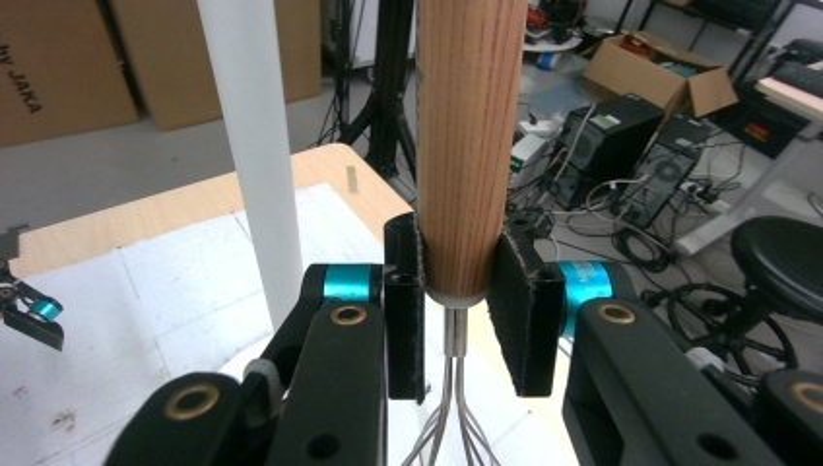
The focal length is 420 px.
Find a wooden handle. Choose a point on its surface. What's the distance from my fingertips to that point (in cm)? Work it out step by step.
Where the fingertips would meet: pixel (444, 257), depth ≈ 11.2 cm
Wooden handle: pixel (470, 45), depth ≈ 7.3 cm
Forward = object depth - fingertip depth = 7.3 - 11.2 = -3.9 cm
Right of the fingertips ≈ 0.1 cm
Down from the fingertips ≈ -3.9 cm
Distance = √(forward² + right² + down²) = √((-3.9)² + 0.1² + (-3.9)²) = 5.5 cm
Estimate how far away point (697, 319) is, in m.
1.280
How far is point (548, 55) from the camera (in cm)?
256.6
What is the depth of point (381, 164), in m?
1.562
